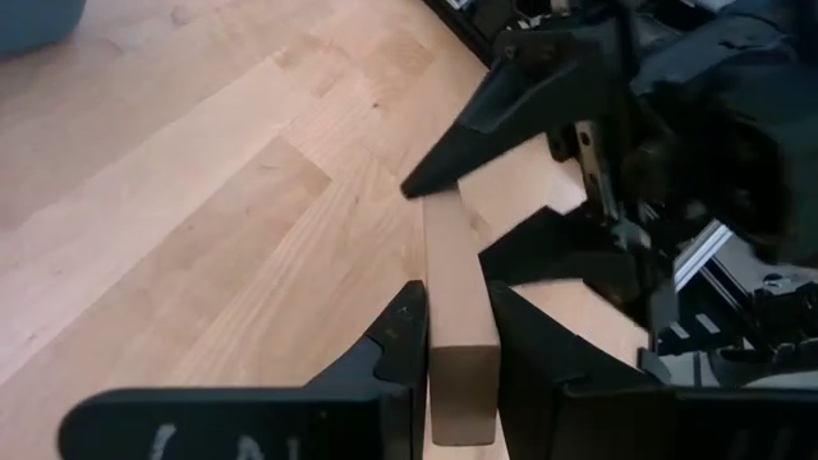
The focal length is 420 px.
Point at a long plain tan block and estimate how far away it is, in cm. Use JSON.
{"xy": [464, 339], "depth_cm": 7.9}
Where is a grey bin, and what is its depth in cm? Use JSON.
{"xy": [38, 21], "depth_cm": 19.9}
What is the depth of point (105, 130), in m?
0.224
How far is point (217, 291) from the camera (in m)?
0.225
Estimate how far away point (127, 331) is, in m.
0.195
